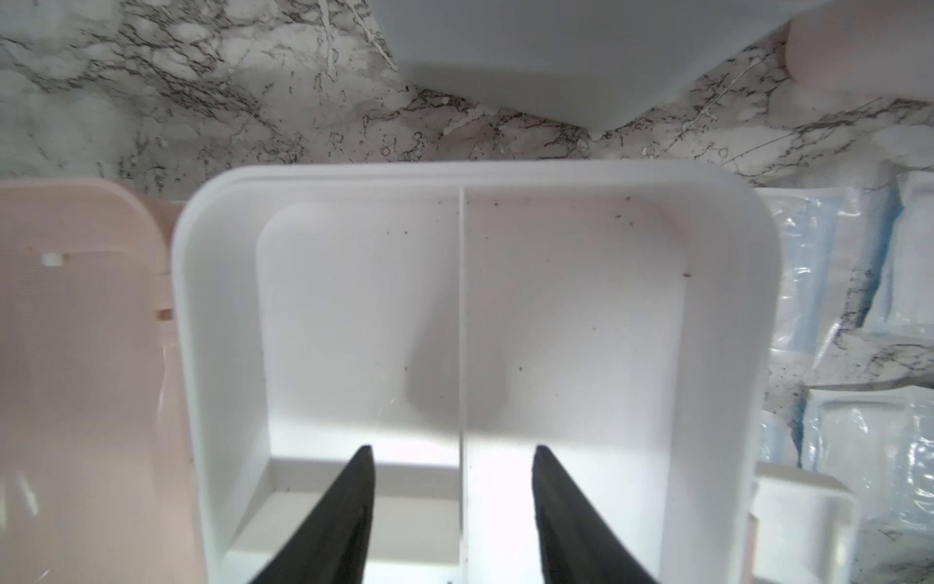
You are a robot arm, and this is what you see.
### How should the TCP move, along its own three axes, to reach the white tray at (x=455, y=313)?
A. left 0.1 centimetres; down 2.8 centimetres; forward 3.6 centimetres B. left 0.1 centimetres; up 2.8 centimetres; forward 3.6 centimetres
B.

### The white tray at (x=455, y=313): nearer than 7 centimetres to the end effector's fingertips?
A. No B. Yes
B.

